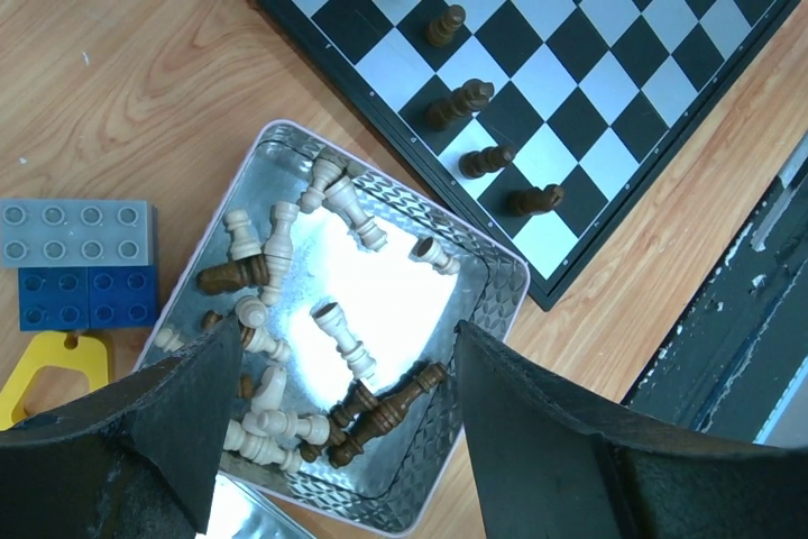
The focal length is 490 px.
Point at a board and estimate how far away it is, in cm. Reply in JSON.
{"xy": [609, 72], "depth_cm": 32.0}
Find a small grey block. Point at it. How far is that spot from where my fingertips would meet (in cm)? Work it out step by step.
Where the fingertips would meet: pixel (347, 331), depth ≈ 14.9 cm
Small grey block: pixel (61, 233), depth ≈ 22.5 cm
Forward = object depth - fingertip depth = 22.5 - 14.9 = 7.6 cm
Right of the fingertips ≈ -13.4 cm
Down from the fingertips ≈ -3.7 cm
Straight-line distance = √(forward² + right² + down²) = √(7.6² + (-13.4)² + (-3.7)²) = 15.8 cm
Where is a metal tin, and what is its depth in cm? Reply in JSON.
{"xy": [404, 303], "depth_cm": 30.9}
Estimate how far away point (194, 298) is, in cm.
27.3
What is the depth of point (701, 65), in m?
0.340
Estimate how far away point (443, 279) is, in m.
0.315
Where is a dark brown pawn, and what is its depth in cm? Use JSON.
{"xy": [467, 100], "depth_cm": 24.6}
